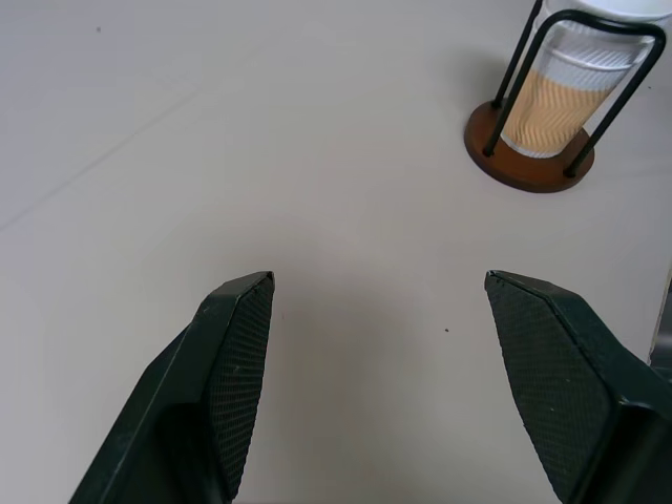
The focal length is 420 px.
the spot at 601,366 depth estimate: 2.4in
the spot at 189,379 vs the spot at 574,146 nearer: The spot at 189,379
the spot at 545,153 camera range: 12.0in
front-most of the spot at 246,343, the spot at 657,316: The spot at 246,343
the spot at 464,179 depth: 12.6in
